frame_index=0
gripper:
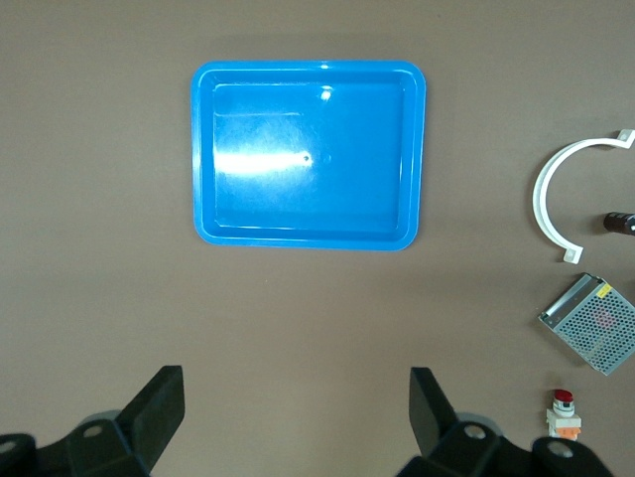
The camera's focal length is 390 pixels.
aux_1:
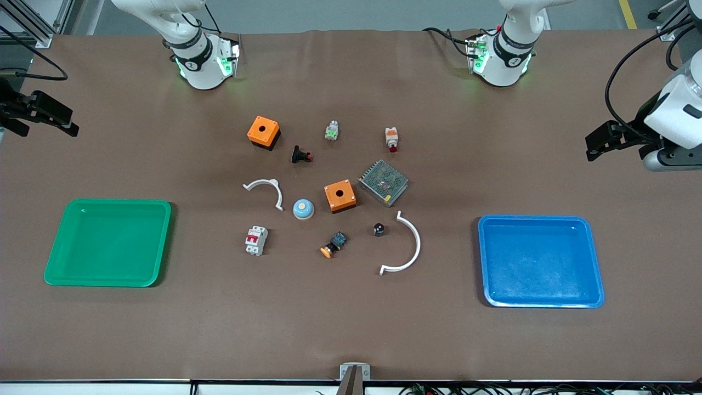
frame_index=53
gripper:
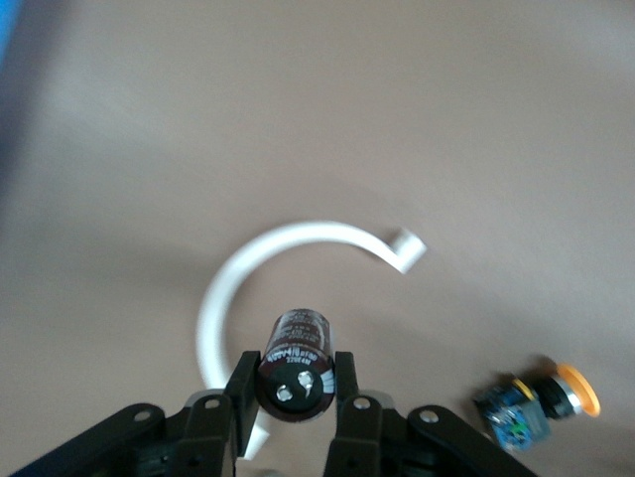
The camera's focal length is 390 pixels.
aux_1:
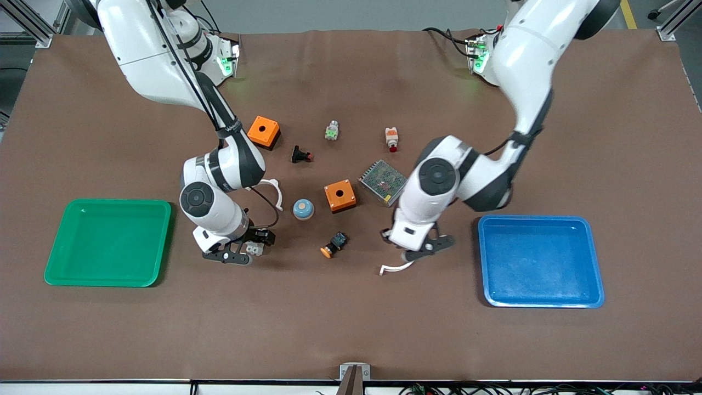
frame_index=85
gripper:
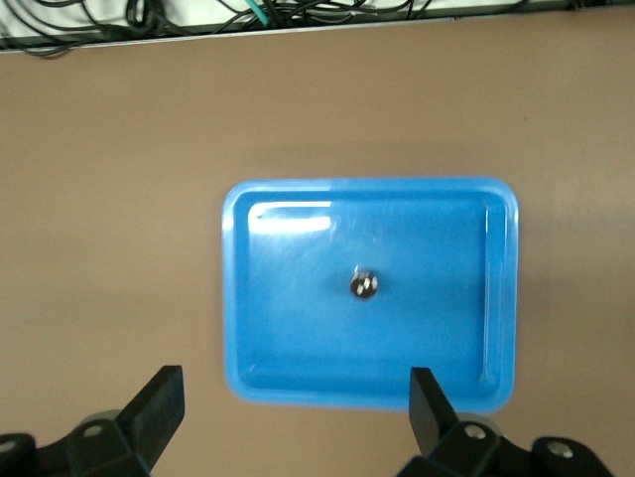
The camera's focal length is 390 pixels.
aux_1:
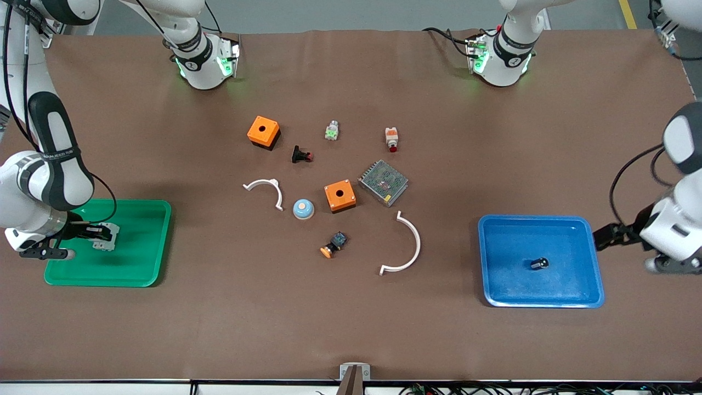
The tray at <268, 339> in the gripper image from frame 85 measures 33.6 centimeters across.
